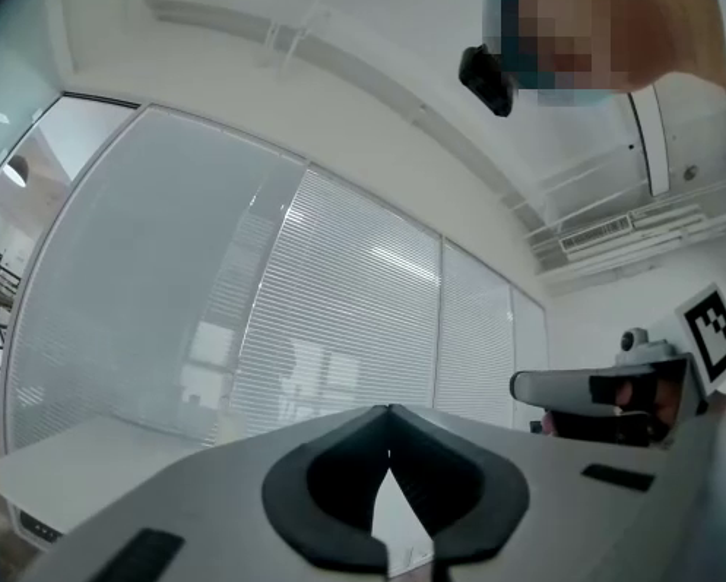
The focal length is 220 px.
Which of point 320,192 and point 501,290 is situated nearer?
point 320,192

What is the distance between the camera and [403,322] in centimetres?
124.0

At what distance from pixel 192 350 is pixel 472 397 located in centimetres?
165.0

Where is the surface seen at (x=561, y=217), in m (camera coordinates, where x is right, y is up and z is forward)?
(2.589, 1.040, 2.186)

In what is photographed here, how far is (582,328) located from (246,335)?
354.6 cm

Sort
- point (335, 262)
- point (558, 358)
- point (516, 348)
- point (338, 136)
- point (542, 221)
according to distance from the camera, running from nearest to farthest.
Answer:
point (335, 262) < point (338, 136) < point (516, 348) < point (558, 358) < point (542, 221)

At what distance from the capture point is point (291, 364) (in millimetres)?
909

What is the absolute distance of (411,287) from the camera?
1.335 m

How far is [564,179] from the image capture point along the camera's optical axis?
5.820 ft

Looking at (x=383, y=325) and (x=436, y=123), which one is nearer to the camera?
(x=383, y=325)

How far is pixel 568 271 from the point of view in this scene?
216.4 centimetres

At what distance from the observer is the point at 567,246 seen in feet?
6.773

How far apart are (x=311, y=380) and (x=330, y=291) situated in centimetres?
42.9

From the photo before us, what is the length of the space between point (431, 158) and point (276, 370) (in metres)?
2.104

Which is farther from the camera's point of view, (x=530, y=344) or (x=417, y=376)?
(x=530, y=344)

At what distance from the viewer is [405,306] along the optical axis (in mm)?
1273

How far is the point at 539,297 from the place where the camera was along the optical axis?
2.377m

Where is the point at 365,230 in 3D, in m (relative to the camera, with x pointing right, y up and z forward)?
(0.014, 0.360, 1.288)

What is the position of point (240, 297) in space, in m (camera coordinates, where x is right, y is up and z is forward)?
(-0.519, -0.023, 0.886)

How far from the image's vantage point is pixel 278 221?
1.052 meters

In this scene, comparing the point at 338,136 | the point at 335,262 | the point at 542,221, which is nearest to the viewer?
the point at 335,262

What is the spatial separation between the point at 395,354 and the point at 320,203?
3.032 feet

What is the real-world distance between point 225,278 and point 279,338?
1.124ft
